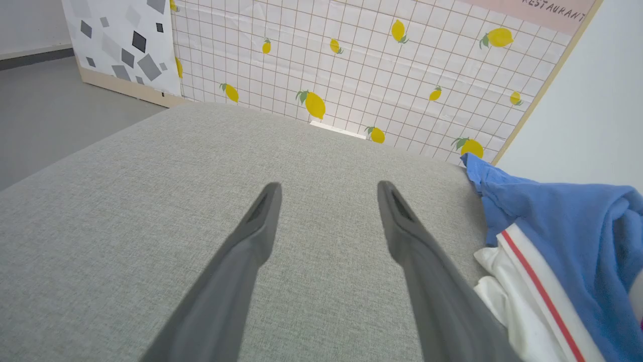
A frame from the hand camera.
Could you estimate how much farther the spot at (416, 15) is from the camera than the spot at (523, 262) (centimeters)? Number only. 51.1
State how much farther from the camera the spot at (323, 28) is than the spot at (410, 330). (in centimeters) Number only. 60.9
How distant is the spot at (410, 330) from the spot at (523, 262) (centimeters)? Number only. 11.3
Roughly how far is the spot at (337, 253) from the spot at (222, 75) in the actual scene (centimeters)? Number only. 93.9
